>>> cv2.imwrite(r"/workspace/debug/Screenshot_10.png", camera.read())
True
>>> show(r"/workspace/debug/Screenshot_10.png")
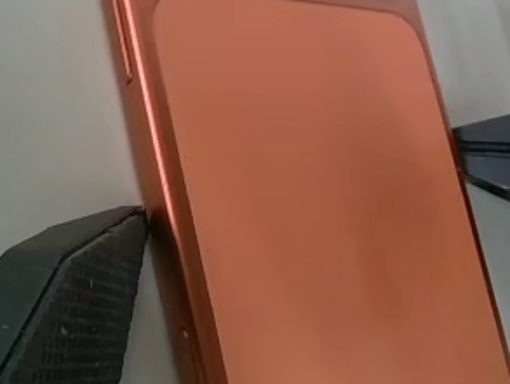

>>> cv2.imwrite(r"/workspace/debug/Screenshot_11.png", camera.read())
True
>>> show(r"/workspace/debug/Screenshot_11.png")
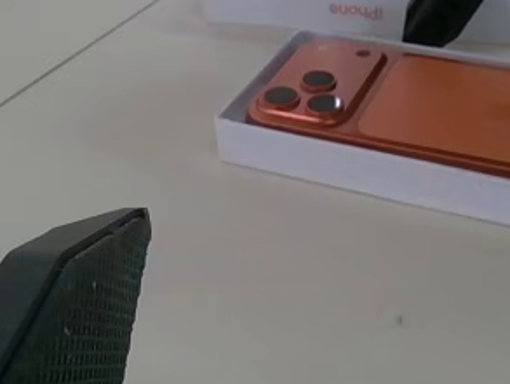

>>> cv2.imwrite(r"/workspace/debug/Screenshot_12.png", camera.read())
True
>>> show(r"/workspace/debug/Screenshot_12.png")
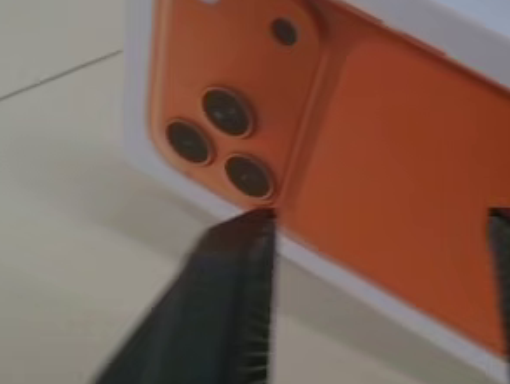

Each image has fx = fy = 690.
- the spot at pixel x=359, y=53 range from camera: 0.157m
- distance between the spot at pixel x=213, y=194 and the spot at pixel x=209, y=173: 0.010m
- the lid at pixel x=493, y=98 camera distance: 0.146m
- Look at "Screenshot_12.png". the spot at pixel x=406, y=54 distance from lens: 0.151m
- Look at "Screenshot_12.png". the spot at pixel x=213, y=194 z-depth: 0.213m
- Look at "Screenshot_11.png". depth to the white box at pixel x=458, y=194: 0.248m
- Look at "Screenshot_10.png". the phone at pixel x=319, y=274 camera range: 0.111m
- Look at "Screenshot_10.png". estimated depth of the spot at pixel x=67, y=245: 0.080m
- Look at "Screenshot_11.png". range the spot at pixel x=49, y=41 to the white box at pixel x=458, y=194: 0.257m
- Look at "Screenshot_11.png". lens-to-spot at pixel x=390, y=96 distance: 0.282m
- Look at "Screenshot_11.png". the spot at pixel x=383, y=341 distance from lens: 0.206m
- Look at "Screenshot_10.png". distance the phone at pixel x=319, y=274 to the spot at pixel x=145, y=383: 0.031m
